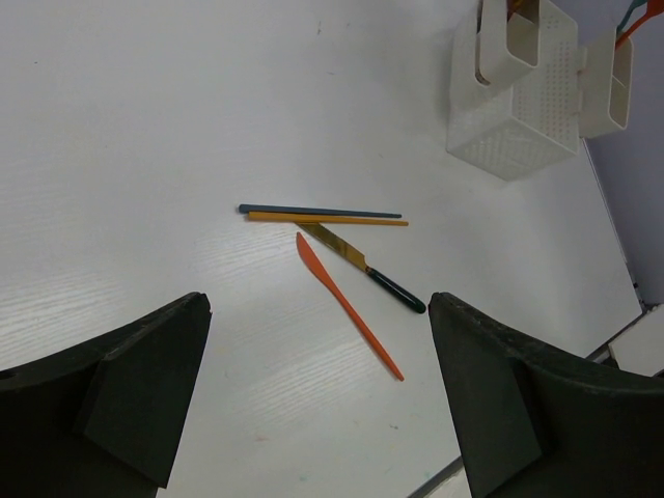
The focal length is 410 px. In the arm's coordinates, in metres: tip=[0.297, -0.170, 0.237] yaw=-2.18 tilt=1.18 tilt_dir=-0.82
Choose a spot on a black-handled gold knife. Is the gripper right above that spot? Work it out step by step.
Black-handled gold knife: at (316, 230)
Where the gripper would land: (207, 330)
Error right in the image: about 0.102 m
Error up in the image: about 0.102 m
Image right, in the arm's axes = (cos(yaw), sin(yaw)) = (cos(-2.18), sin(-2.18)) = (-0.572, -0.820)
Image up, in the arm's axes = (-sin(yaw), cos(yaw)) = (0.820, -0.572)
Move = error right * image right + error up * image up = 0.102 * (-0.572, -0.820) + 0.102 * (0.820, -0.572) = (0.025, -0.142) m
New position = tip + move = (0.297, -0.170) + (0.025, -0.142) = (0.322, -0.312) m
Distance to move = sqrt(0.025^2 + (-0.142)^2) = 0.144 m
Lined up (within 0.02 m)? 0.144 >= 0.02, so no
